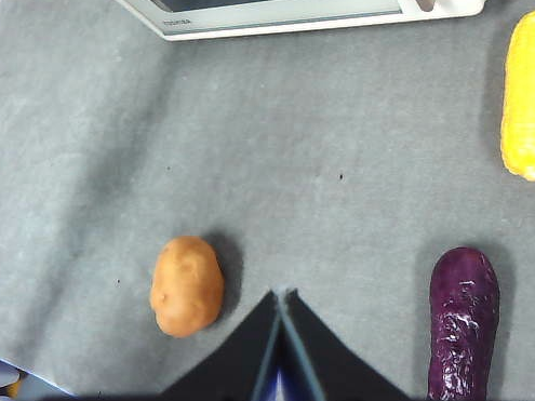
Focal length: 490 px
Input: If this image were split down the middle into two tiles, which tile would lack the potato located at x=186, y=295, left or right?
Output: Right.
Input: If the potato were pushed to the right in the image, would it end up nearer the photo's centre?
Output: Yes.
